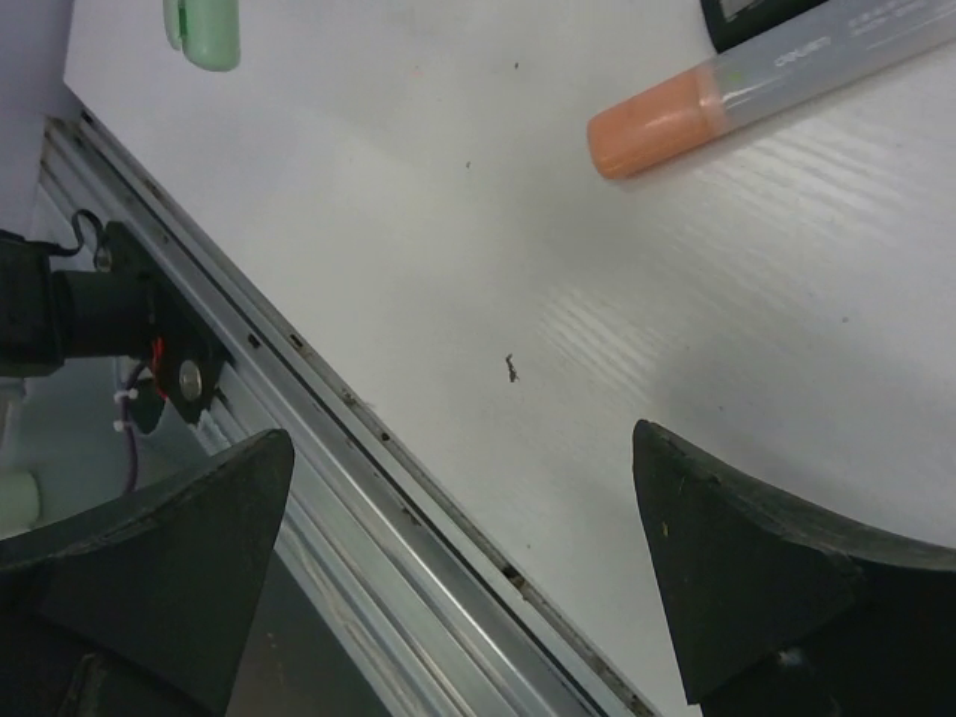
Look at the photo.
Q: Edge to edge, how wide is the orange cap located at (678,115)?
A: 2.3cm
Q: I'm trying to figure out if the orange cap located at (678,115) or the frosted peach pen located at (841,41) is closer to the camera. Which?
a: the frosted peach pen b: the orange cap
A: a
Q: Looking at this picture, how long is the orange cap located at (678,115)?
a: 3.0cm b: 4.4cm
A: b
